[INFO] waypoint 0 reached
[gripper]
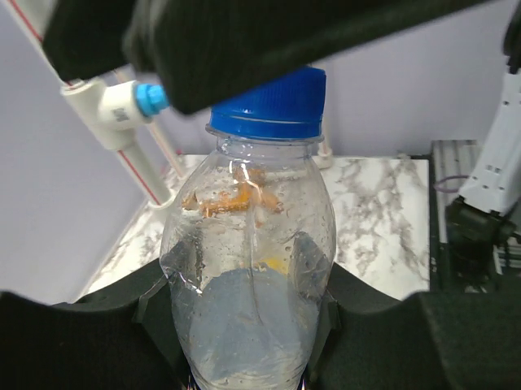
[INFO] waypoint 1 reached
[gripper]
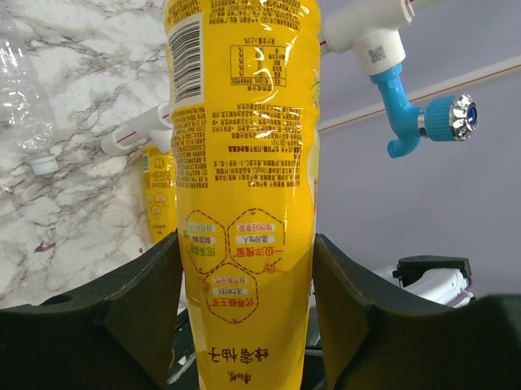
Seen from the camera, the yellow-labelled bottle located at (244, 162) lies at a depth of eleven centimetres.
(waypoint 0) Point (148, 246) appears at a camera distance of seventy-eight centimetres.
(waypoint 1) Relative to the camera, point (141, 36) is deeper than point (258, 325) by fifty centimetres.
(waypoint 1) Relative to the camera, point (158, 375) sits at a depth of ten centimetres.
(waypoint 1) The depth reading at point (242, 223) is eleven centimetres.
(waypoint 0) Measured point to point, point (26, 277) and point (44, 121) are thirty-two centimetres apart.
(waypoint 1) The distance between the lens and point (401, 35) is sixty-six centimetres.
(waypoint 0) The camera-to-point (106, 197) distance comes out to seventy-nine centimetres.
